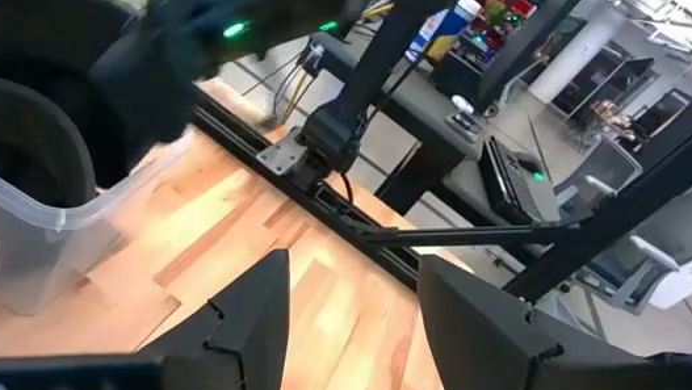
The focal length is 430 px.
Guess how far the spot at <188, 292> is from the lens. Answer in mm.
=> 492 mm
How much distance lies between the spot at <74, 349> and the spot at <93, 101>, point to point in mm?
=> 225 mm
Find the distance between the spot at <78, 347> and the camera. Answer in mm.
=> 372 mm
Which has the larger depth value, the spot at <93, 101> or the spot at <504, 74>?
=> the spot at <504, 74>
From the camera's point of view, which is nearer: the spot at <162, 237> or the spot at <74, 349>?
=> the spot at <74, 349>
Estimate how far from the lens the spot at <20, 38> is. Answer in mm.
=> 346 mm
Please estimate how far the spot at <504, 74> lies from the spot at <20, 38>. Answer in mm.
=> 669 mm
